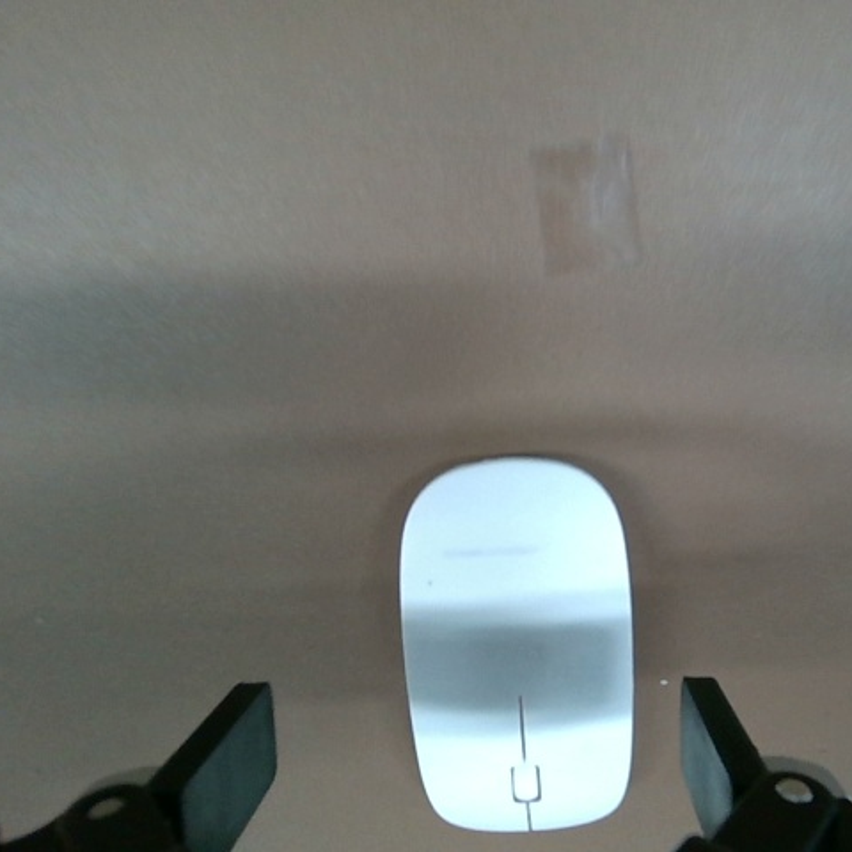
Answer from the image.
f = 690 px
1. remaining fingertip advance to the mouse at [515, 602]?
Projected onto the approach axis, the distance from the fingertips to the mouse at [515, 602] comes to 12 mm.
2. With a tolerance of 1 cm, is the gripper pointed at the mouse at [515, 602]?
No.
